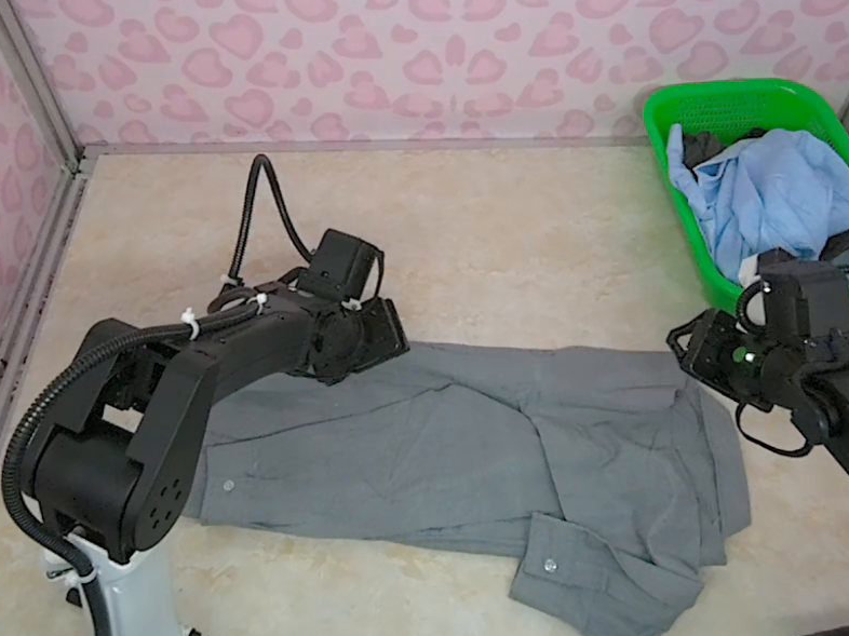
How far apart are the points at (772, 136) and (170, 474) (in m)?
0.872
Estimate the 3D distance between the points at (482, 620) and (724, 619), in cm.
24.1
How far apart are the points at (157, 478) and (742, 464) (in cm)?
67.0
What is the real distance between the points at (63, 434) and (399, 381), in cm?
49.9
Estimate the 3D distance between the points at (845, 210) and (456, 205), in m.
0.500
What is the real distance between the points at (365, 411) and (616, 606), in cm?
33.4
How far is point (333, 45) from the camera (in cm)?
112.9
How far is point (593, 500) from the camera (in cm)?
87.5
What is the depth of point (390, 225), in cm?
113.4
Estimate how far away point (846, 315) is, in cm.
63.8
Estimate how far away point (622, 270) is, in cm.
108.4
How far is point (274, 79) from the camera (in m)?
1.169
